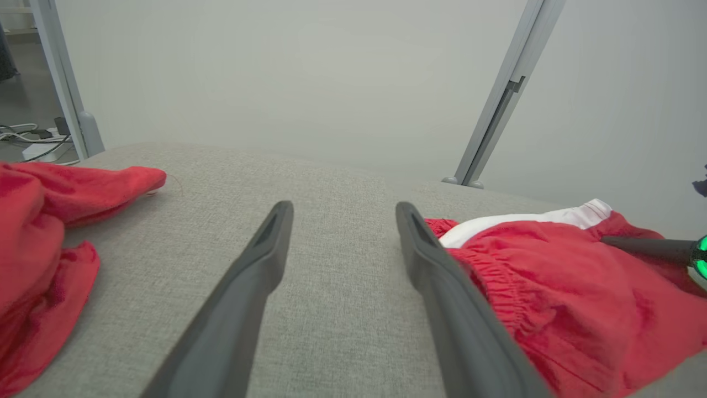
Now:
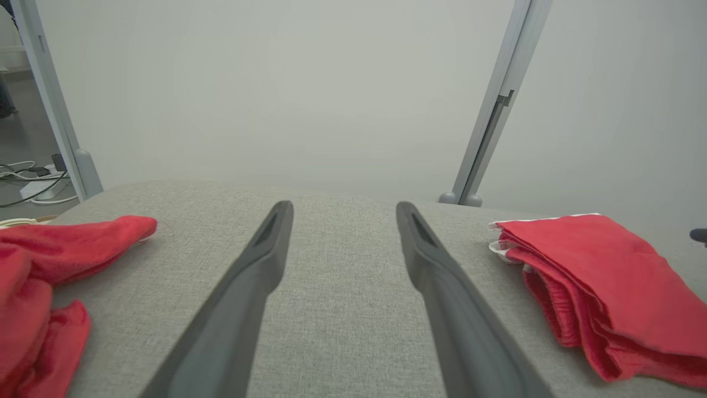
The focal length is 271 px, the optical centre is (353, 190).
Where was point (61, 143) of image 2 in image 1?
[65, 104]
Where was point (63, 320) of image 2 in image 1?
[73, 258]
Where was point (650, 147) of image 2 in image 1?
[655, 144]
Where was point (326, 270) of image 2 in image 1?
[331, 231]
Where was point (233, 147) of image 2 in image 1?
[239, 118]
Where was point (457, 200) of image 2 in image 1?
[460, 182]
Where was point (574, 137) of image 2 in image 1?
[580, 129]
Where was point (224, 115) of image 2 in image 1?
[231, 84]
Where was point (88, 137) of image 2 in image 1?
[92, 99]
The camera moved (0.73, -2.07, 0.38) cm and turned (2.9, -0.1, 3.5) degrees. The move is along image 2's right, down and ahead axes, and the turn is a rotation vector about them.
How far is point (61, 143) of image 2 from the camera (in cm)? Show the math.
Match in image 1: (65, 104)
Lens distortion: too large to triangulate
Depth by eye ≈ 67.3 cm
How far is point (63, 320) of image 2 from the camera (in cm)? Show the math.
Match in image 1: (73, 258)
Lens distortion: too large to triangulate
Depth by eye ≈ 16.7 cm
